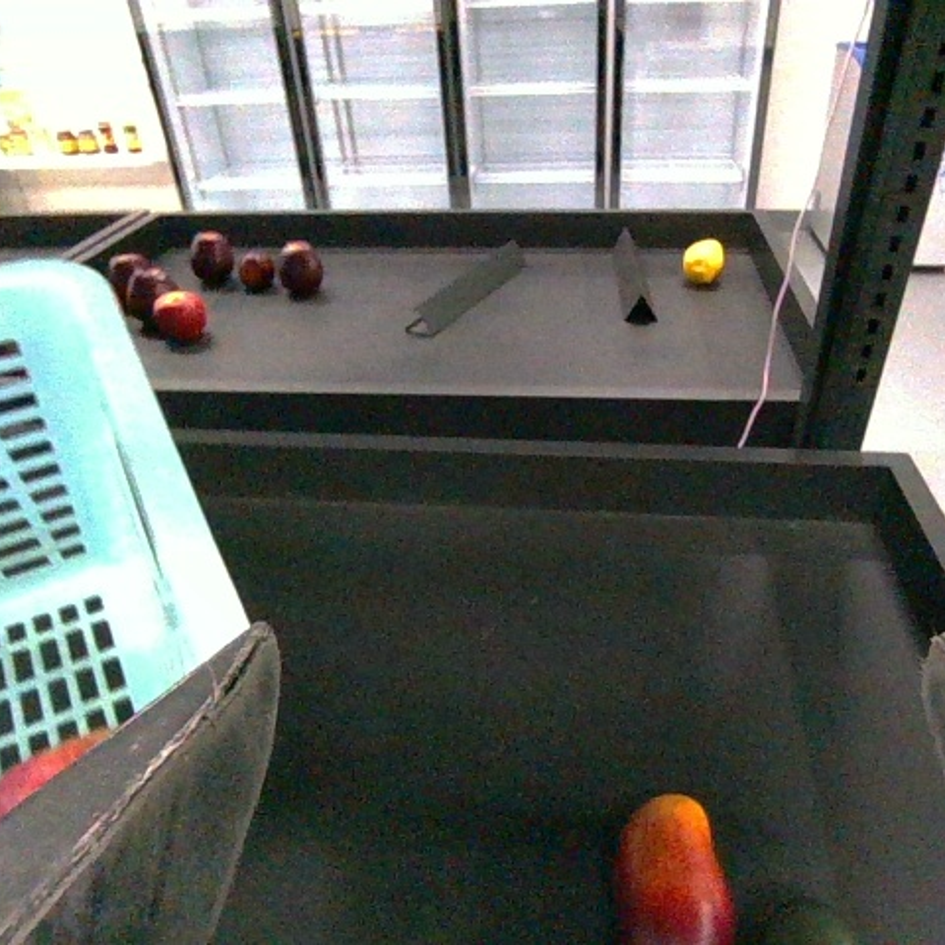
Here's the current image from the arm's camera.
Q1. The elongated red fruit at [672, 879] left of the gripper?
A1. No.

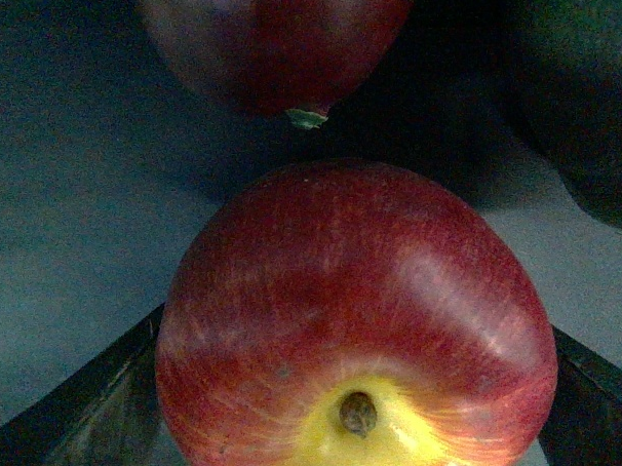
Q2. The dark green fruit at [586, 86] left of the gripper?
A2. No.

